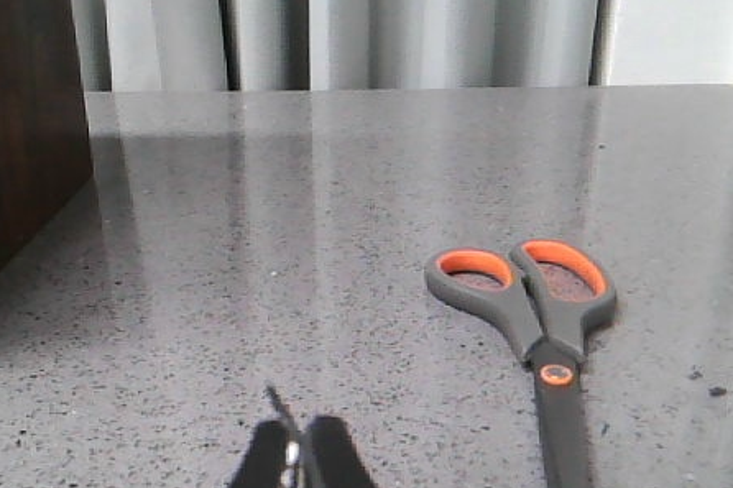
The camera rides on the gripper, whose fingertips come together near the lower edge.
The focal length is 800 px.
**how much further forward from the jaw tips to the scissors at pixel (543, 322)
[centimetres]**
18.8

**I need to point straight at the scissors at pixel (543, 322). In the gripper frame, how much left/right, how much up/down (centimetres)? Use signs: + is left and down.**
[-9.6, 6.6]

